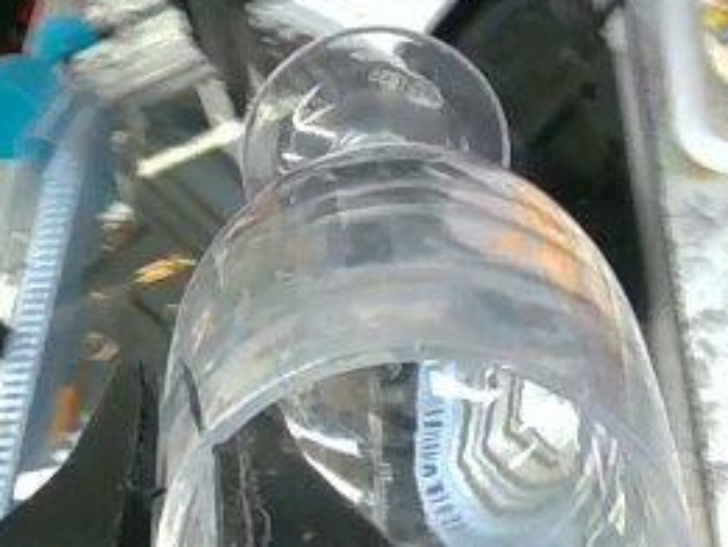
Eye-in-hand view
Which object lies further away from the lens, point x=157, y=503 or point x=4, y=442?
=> point x=4, y=442
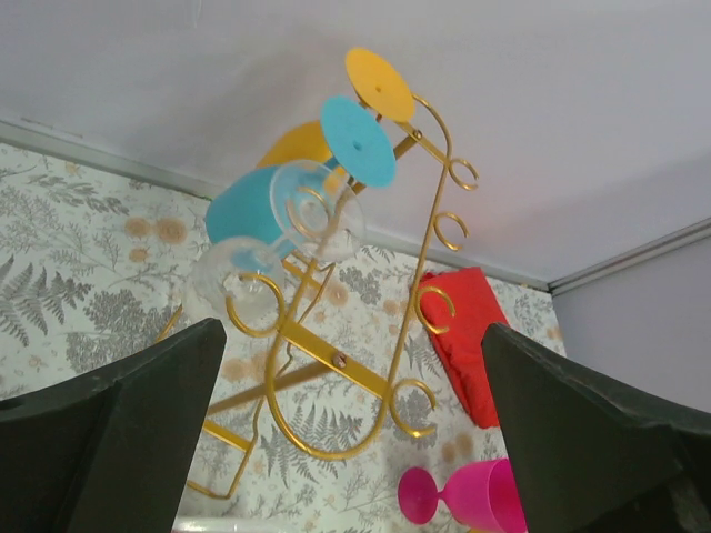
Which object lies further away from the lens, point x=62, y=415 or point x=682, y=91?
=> point x=682, y=91
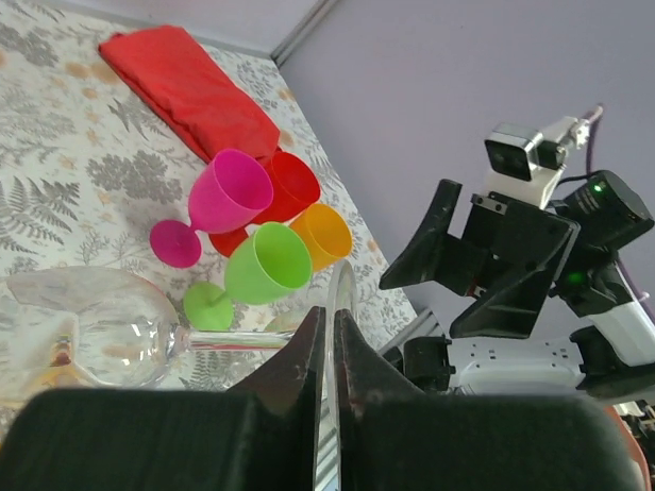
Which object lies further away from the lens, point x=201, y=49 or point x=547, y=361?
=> point x=201, y=49
